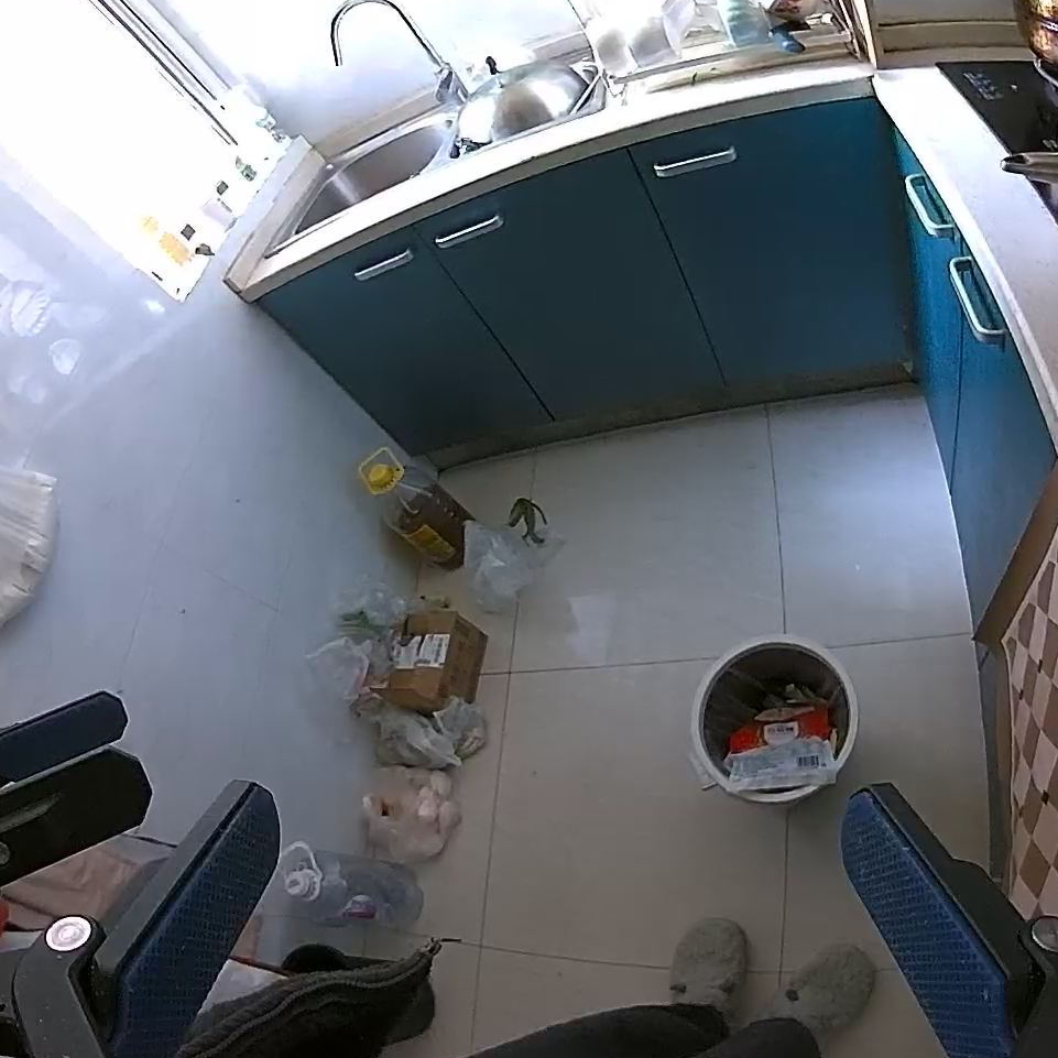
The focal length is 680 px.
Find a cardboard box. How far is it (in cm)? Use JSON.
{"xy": [438, 653], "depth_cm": 134.6}
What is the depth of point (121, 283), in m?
0.880
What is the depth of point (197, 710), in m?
1.005
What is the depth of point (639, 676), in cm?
128.5
